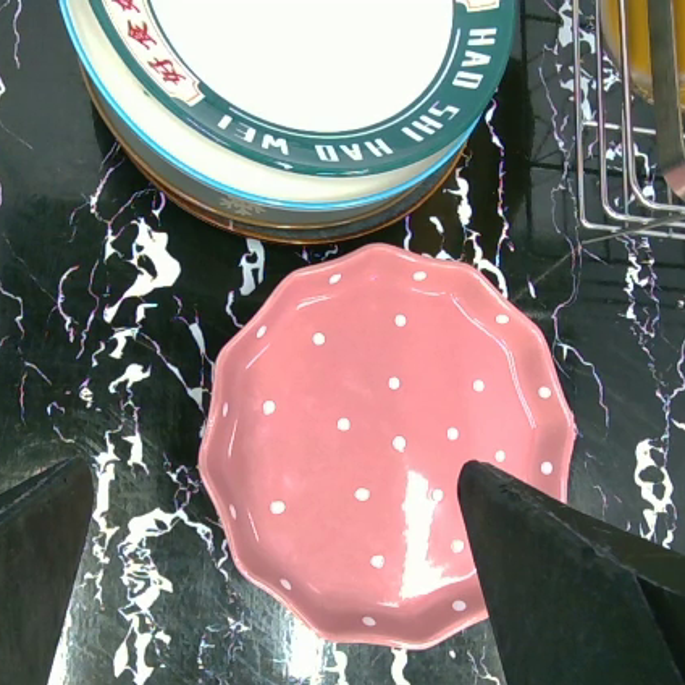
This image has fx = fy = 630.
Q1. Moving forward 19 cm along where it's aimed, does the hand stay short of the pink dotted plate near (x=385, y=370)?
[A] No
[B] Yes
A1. A

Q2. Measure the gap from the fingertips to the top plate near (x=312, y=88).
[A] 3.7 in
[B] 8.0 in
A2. B

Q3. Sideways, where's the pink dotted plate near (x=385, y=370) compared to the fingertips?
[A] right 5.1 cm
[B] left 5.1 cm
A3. A

